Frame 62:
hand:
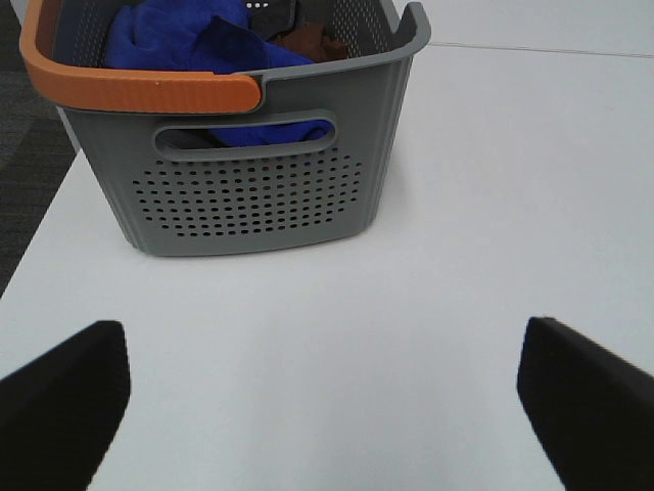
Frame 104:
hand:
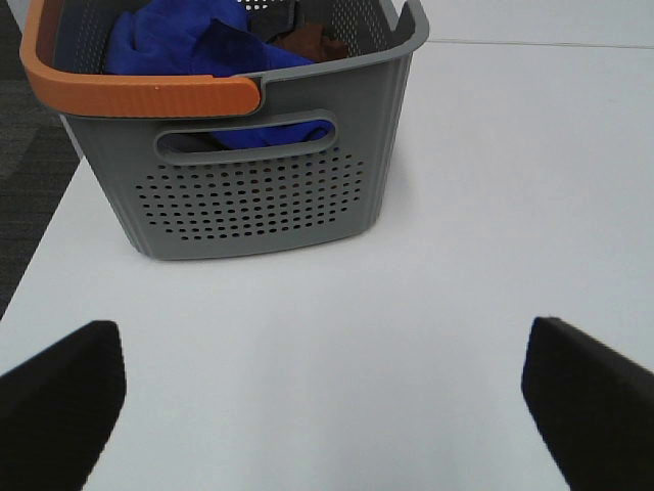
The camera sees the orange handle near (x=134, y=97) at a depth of 30 cm.
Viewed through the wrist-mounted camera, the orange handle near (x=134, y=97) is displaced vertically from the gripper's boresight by 4 cm up.
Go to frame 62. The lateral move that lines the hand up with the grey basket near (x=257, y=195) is 5 cm to the left.
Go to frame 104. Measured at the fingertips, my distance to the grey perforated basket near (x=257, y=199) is 28 cm.
